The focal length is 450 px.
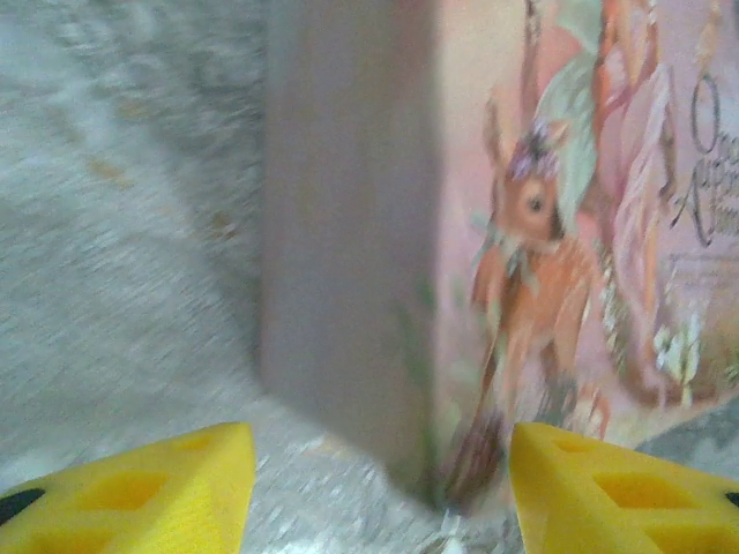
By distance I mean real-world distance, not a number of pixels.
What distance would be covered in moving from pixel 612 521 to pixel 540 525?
0.076ft

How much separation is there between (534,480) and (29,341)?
12.7cm

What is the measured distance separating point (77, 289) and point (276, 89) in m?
0.084

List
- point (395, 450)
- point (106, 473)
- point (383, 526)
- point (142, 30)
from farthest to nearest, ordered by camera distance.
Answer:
point (383, 526) > point (142, 30) > point (395, 450) > point (106, 473)

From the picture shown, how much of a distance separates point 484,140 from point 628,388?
0.091 m

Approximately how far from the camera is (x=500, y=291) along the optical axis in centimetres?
9.8

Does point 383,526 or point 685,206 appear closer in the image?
point 685,206

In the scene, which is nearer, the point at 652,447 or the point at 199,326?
the point at 199,326

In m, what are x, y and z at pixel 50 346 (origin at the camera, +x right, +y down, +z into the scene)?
(-0.086, 0.019, 0.121)

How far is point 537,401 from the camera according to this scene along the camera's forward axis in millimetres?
106

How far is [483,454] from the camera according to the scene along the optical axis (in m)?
0.093

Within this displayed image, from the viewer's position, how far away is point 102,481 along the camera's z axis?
69 mm

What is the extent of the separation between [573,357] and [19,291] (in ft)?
0.474

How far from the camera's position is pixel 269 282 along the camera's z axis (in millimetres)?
150

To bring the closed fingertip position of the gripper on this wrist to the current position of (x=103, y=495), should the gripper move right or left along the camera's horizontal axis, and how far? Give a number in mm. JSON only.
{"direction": "left", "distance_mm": 42}

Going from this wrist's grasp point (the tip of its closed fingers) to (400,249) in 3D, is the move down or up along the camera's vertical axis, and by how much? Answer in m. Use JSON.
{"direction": "up", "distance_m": 0.040}

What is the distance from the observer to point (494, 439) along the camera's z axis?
0.096 metres

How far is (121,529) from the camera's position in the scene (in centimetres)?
5.8

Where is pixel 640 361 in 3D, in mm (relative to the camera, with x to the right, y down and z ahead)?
(84, 26, 139)

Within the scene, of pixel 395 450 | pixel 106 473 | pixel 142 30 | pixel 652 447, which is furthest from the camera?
pixel 652 447

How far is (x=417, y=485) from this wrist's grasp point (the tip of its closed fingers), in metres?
0.011

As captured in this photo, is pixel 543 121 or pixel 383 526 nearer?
pixel 543 121

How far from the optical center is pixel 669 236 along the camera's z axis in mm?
153

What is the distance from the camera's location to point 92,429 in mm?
128

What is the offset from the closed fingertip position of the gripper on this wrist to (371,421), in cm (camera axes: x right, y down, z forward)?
(-0.1, -0.2, 0.8)

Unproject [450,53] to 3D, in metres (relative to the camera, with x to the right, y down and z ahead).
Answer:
(0.016, -0.043, 0.087)
